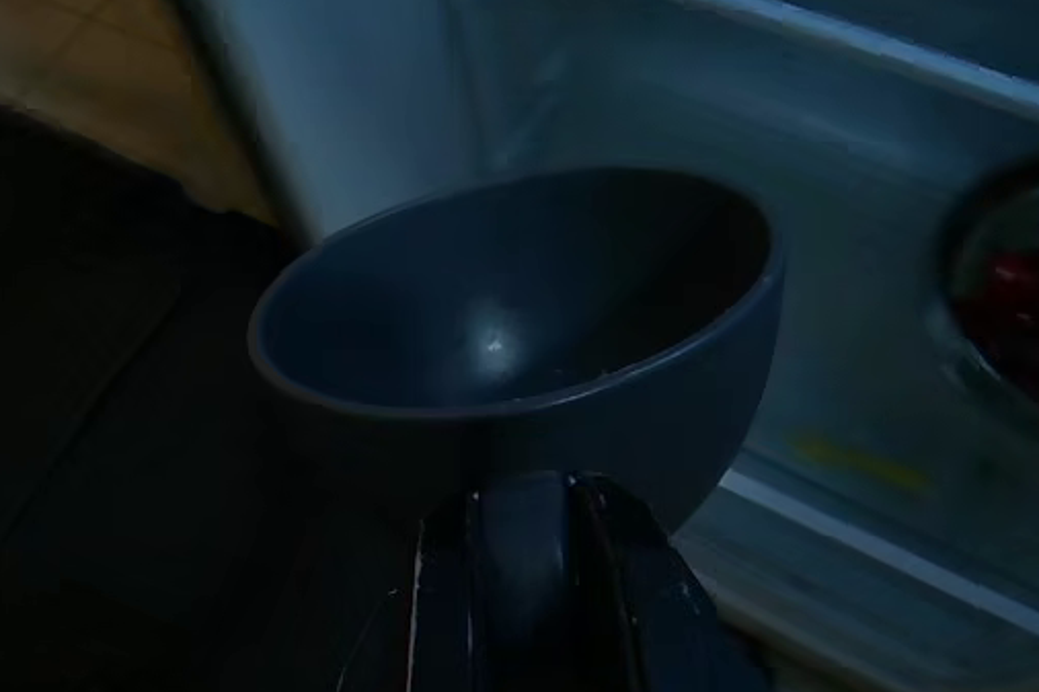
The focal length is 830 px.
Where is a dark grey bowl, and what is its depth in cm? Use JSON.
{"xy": [561, 321], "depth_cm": 18.3}
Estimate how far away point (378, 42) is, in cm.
35.5
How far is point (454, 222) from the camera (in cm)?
18.4
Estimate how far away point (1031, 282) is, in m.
0.357
